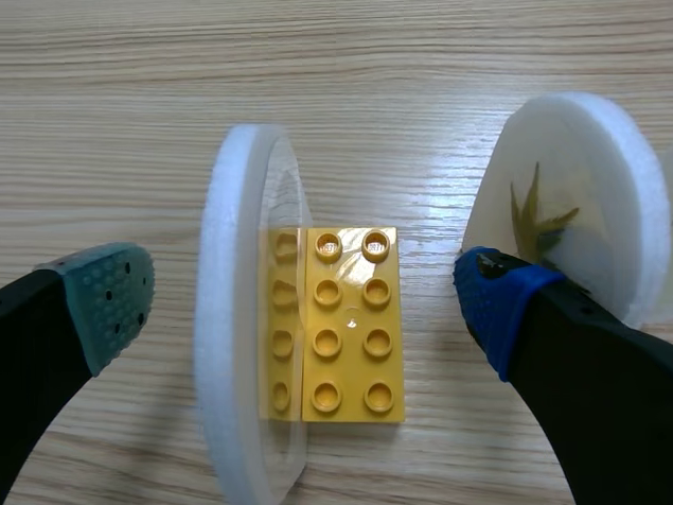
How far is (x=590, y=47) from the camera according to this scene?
0.19 meters

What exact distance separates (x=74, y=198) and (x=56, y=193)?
10 mm

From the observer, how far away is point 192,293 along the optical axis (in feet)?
0.56

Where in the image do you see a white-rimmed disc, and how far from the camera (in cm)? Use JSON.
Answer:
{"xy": [241, 316], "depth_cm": 6.5}

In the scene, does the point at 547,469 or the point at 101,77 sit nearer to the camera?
the point at 547,469

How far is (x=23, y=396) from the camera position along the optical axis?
0.268ft

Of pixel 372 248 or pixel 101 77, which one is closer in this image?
pixel 372 248

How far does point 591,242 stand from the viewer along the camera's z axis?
0.270ft

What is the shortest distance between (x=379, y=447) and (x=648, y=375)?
0.341 feet

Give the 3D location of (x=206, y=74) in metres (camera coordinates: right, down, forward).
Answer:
(-0.066, -0.090, 0.208)

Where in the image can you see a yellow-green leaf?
(532,221)

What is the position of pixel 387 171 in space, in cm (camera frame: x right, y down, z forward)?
(2.2, -3.5, 18.0)

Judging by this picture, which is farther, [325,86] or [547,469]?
[325,86]

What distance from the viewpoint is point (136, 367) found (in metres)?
0.16

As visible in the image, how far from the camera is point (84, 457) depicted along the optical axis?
155mm

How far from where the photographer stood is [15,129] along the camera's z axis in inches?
8.26

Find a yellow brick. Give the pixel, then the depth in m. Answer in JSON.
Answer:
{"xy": [352, 327], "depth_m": 0.129}

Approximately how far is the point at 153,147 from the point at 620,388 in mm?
201

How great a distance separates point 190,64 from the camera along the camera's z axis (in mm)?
212

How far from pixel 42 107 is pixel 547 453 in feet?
0.90
